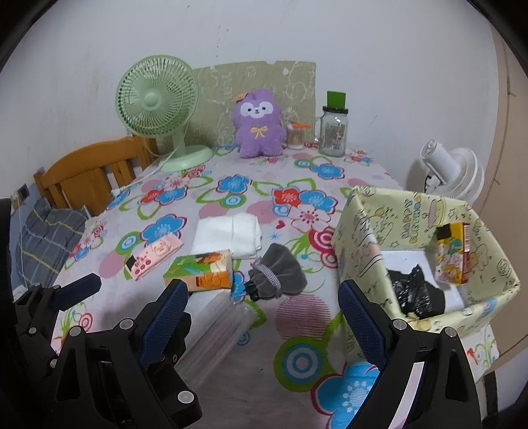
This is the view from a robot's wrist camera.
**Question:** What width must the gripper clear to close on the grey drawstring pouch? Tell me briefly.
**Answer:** Somewhere near 5.2 cm.

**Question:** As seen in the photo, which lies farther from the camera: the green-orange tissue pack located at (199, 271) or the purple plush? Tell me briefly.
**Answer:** The purple plush.

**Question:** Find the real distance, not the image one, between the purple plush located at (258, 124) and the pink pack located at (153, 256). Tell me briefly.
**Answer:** I'd say 41.6 cm.

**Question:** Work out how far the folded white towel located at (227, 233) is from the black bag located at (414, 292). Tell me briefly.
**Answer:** The distance is about 23.3 cm.

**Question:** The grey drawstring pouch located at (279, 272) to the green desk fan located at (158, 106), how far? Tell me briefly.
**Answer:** 43.4 cm

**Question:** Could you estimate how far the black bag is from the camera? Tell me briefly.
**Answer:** Somewhere near 15.1 cm.

